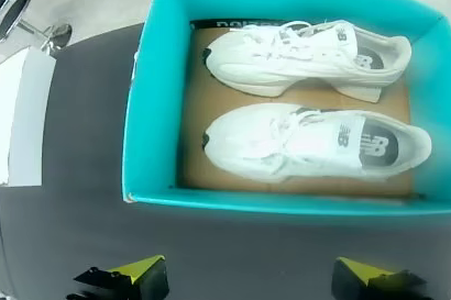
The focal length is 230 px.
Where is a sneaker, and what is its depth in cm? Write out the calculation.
Position in the image: (264, 142)
Opposite edges: (316, 110), (316, 176)
Apparent span = 176 - 110 = 66 px
True span ≈ 7.7 cm
Distance = focal length × true span / apparent span = 230 × 7.7 / 66 = 26.8 cm
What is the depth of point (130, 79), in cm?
34.4
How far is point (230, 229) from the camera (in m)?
0.346
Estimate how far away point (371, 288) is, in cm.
7.4
